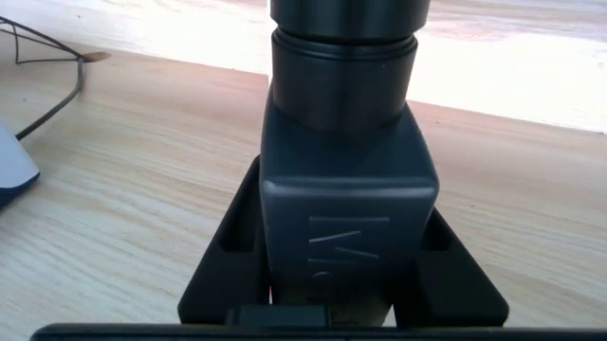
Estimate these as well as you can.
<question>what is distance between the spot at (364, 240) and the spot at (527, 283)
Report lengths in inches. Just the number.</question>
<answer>7.5</answer>
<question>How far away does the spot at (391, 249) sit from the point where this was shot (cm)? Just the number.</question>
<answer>7.3</answer>
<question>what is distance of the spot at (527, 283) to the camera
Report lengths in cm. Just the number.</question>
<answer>19.7</answer>
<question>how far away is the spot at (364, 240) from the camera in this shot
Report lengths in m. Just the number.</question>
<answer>0.071</answer>
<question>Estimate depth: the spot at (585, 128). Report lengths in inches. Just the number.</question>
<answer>12.7</answer>
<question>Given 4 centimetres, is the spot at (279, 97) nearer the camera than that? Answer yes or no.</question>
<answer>no</answer>
